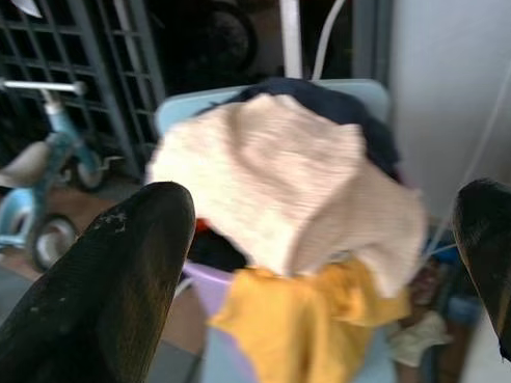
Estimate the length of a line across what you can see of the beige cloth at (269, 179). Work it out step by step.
True span ≈ 28.2 cm
Opposite edges: (165, 135), (421, 243)
Apparent span = √((421 - 165)² + (243 - 135)²) = 278 px
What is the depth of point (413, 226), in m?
0.43
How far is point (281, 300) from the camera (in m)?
0.39
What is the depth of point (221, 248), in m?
0.44
